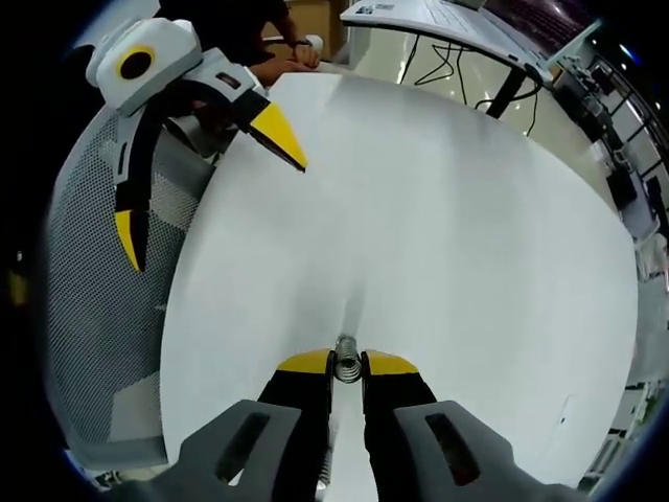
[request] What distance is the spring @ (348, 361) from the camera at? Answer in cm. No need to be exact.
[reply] The spring @ (348, 361) sits about 11 centimetres away.
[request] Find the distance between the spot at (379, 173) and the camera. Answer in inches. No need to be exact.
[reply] Its depth is about 9 inches.
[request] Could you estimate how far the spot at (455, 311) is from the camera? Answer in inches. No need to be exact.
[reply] 7 inches.
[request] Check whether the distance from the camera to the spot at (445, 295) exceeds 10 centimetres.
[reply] yes
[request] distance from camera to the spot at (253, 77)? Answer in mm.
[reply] The camera is 106 millimetres from the spot at (253, 77).
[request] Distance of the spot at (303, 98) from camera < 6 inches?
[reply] no
